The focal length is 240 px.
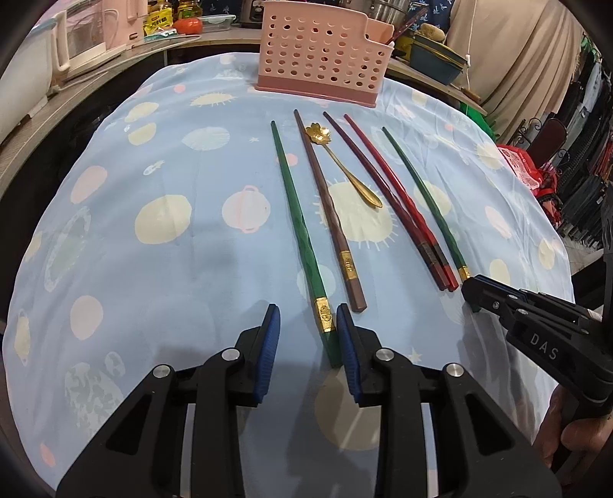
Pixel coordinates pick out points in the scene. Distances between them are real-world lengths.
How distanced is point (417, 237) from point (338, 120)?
0.178 m

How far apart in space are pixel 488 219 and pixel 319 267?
218mm

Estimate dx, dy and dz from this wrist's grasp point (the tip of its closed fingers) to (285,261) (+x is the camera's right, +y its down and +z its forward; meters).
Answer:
(-0.013, -0.026, 0.016)

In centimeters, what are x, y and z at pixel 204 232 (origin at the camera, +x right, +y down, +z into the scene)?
(-6.8, -1.1, 14.7)

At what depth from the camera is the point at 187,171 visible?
173mm

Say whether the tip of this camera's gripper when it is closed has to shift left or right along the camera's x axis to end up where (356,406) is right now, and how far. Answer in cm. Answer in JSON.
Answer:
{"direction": "right", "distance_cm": 2.7}

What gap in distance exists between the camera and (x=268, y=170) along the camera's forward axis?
0.618 ft

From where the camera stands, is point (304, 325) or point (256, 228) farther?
point (256, 228)

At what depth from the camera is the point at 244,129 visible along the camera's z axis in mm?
217

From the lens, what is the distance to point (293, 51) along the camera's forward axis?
0.780ft

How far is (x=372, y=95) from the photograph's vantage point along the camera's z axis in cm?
29.4

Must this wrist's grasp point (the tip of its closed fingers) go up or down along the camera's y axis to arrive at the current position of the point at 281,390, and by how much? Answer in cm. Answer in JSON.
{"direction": "down", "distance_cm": 3.7}

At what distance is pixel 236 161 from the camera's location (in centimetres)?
18.9

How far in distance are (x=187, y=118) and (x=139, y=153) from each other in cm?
7.4

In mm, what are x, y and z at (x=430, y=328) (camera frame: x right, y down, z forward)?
(83, 54, 137)

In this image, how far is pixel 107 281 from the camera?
0.111 meters

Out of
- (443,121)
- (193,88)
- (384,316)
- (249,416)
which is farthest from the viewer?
(443,121)

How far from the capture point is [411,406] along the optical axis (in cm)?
5.0

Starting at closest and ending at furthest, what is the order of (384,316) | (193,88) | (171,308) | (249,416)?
1. (249,416)
2. (171,308)
3. (384,316)
4. (193,88)

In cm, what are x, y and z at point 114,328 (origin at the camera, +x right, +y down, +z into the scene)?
(-11.3, 4.7, 9.8)

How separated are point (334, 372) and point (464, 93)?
3.580 feet

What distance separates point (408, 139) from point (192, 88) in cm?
32.4

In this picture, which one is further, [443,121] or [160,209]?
[443,121]

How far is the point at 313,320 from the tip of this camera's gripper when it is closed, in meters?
0.007

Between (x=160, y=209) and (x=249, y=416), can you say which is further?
(x=160, y=209)

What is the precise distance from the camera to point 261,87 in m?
0.286

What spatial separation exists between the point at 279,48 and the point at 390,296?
13.04 inches
